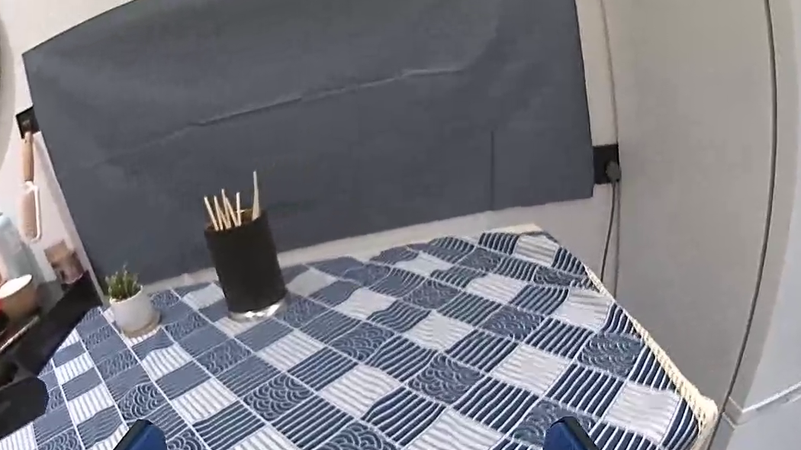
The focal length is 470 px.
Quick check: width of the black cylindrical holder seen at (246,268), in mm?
102 mm

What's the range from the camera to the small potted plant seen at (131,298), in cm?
78.0 cm

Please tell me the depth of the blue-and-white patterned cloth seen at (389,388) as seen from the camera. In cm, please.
55.6 cm

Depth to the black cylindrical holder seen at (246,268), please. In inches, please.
29.1 in

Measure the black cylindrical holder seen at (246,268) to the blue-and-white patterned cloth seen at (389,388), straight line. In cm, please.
32.1 cm

